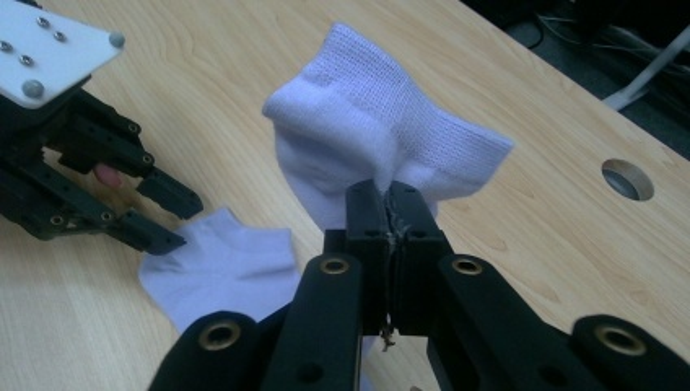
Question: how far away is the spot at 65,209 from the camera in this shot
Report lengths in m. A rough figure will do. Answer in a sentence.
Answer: The range from the camera to the spot at 65,209 is 0.19 m.

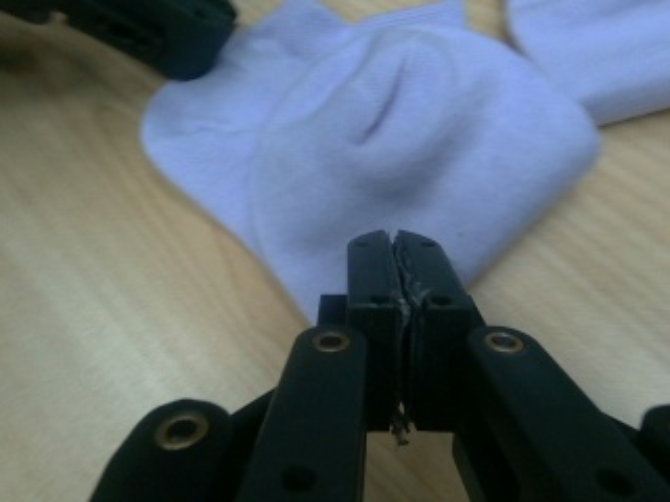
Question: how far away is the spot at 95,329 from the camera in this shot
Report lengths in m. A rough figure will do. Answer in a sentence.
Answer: The range from the camera to the spot at 95,329 is 0.12 m.

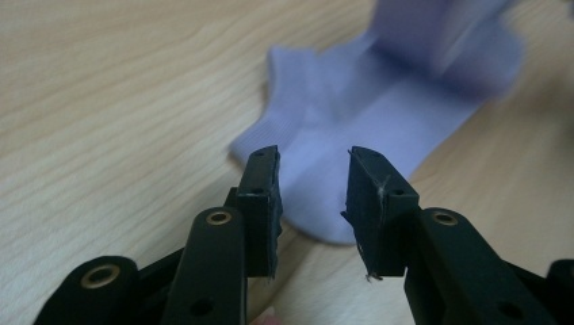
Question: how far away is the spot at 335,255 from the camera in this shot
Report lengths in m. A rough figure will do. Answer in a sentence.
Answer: The range from the camera to the spot at 335,255 is 0.12 m.

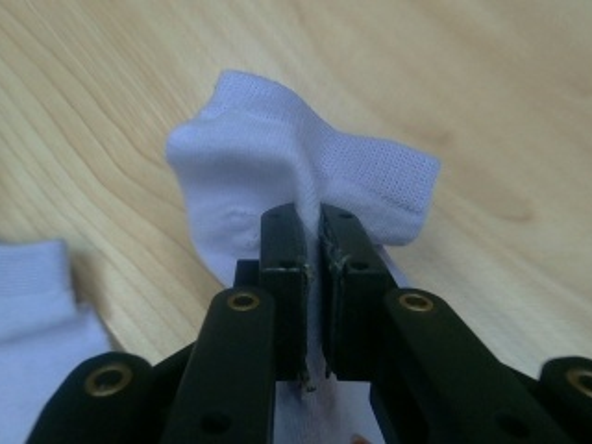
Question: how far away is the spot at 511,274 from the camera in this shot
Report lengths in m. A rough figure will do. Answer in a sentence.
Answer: The range from the camera to the spot at 511,274 is 0.15 m.

